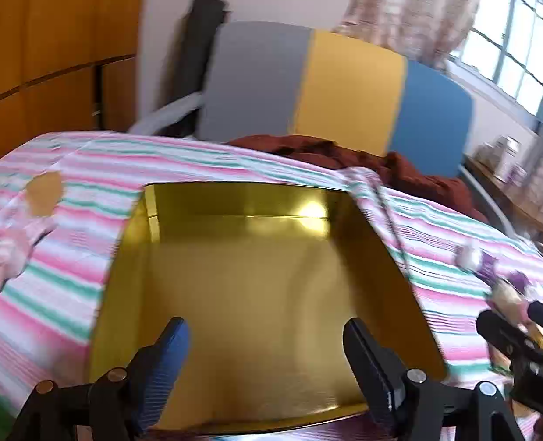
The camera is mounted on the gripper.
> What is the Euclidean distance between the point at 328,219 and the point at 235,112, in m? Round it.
0.78
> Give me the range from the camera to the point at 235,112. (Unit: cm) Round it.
99
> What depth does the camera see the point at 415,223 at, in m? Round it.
0.44
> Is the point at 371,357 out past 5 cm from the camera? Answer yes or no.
Yes
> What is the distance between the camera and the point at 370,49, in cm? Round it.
85
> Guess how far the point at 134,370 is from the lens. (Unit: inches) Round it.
3
